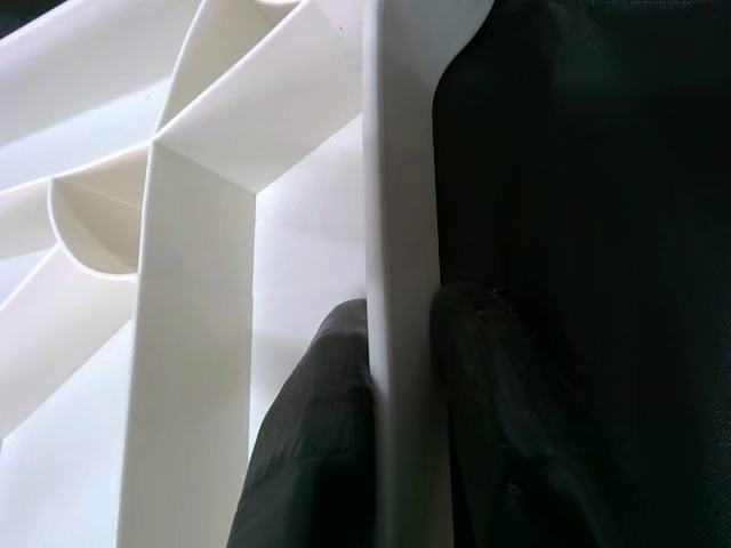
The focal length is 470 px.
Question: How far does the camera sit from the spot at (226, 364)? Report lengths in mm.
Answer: About 125 millimeters from the camera.

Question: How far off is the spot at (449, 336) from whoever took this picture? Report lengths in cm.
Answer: Around 7.5 centimeters.

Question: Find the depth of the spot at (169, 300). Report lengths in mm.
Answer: Roughly 115 millimeters from the viewpoint.

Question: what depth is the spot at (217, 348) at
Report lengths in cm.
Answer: The spot at (217, 348) sits about 12.3 centimeters away.

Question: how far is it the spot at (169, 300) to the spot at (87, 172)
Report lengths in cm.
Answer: Looks like 5.4 centimeters.

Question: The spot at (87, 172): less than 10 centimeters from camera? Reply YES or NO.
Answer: NO.

